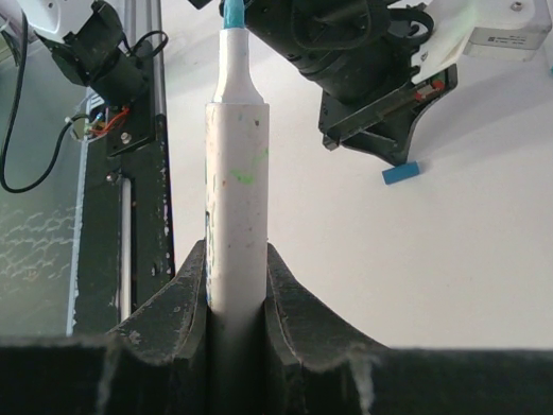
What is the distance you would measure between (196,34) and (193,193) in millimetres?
270

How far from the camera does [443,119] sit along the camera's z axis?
1.382 ft

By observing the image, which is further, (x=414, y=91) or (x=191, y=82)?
(x=191, y=82)

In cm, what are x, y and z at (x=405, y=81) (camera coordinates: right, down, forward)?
(8.2, -8.1, 29.7)

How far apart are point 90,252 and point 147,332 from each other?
1.533 ft

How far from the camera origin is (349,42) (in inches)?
10.50

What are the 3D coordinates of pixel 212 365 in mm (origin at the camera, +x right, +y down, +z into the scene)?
(-13, 31, 89)

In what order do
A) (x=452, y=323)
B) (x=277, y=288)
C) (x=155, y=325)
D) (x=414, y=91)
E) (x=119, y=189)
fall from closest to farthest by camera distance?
1. (x=155, y=325)
2. (x=277, y=288)
3. (x=414, y=91)
4. (x=452, y=323)
5. (x=119, y=189)

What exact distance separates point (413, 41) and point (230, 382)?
269 millimetres

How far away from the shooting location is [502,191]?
1.215ft

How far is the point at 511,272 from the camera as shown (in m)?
0.341

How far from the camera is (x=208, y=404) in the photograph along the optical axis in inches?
3.54

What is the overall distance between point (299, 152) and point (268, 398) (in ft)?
1.278

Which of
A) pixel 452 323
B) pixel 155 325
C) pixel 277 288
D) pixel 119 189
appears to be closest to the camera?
pixel 155 325

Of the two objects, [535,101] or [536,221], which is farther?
[535,101]

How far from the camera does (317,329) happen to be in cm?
8.2

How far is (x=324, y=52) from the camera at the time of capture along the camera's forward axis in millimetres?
287

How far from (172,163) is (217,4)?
0.272 metres

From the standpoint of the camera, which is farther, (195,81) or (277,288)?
(195,81)

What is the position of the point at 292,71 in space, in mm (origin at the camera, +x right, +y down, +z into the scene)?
(17, -155, 523)

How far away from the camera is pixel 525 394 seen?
3.4cm

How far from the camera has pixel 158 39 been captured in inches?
25.74

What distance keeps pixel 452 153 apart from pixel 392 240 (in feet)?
0.307
